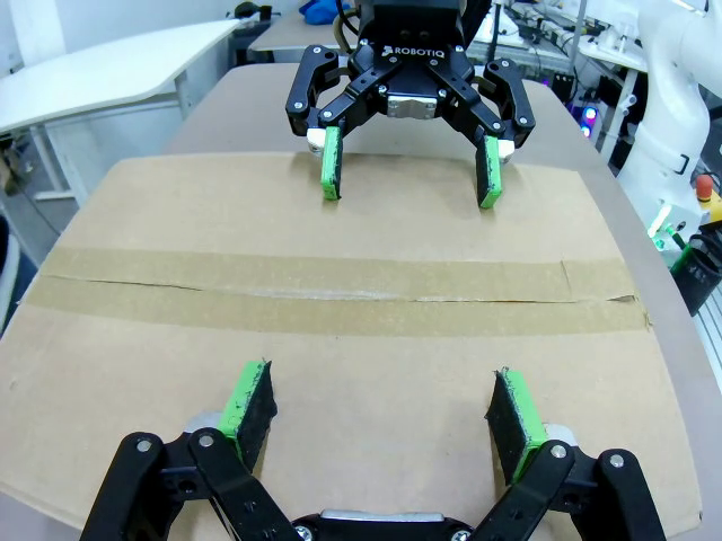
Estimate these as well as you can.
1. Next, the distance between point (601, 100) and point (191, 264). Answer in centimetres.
It comes to 226.3cm.
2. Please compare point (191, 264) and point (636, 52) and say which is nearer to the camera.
Point (191, 264) is nearer the lens.
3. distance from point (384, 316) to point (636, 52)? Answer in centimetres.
About 187.7cm apart.
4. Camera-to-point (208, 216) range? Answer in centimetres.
Its depth is about 22.5cm.
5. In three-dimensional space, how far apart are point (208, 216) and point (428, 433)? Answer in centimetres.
Roughly 16.8cm.
